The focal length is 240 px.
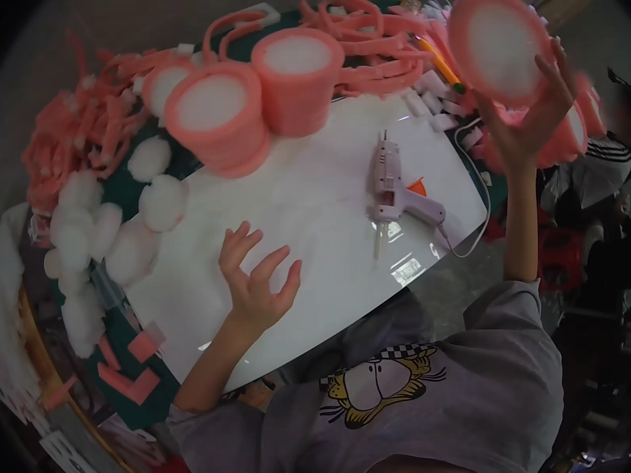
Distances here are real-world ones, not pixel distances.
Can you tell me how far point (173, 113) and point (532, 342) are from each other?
1.471 ft

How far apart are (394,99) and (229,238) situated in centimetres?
34.8

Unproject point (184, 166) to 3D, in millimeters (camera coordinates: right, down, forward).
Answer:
(-195, -102, 311)

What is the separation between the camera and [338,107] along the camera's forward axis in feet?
1.139

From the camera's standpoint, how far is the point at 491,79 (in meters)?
0.114

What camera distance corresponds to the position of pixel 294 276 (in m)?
0.262

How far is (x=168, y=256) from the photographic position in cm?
29.7

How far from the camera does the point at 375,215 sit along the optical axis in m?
0.325

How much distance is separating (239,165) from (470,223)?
0.376 meters

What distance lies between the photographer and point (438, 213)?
0.325m

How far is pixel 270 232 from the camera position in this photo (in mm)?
325

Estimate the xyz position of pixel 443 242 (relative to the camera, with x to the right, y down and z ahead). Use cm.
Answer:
(20.0, 0.9, 34.5)

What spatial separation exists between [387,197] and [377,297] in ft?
0.468

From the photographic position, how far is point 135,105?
29.5 centimetres

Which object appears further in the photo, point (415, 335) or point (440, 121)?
point (415, 335)

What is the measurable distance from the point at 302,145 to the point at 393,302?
13.58 inches

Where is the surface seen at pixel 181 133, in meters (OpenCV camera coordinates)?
(-0.134, -0.102, 0.200)

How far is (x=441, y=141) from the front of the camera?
362mm

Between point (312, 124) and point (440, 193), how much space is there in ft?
0.752
